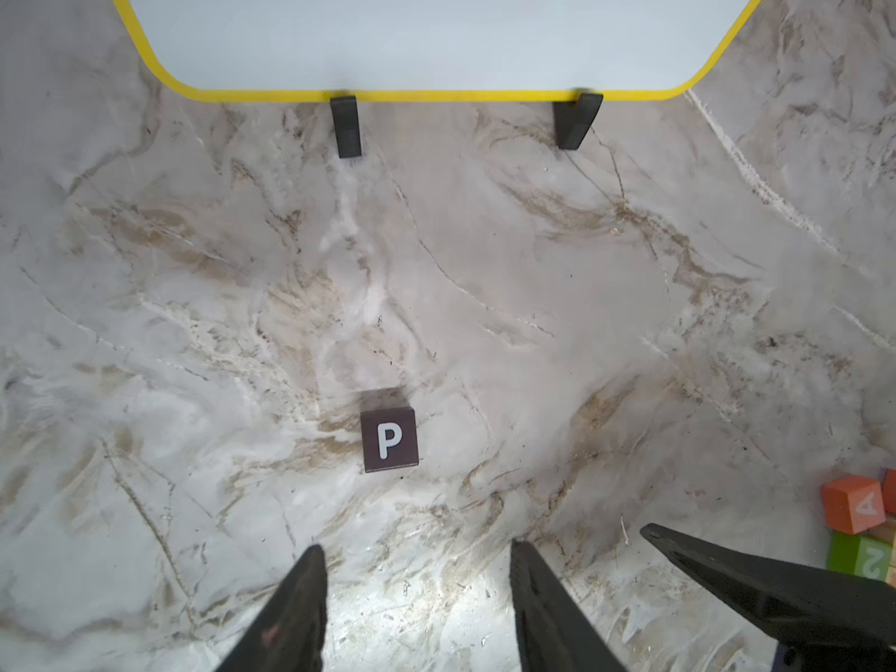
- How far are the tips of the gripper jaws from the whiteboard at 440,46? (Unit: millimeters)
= 210
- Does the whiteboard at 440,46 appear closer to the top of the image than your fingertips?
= yes
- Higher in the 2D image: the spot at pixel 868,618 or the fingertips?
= the fingertips
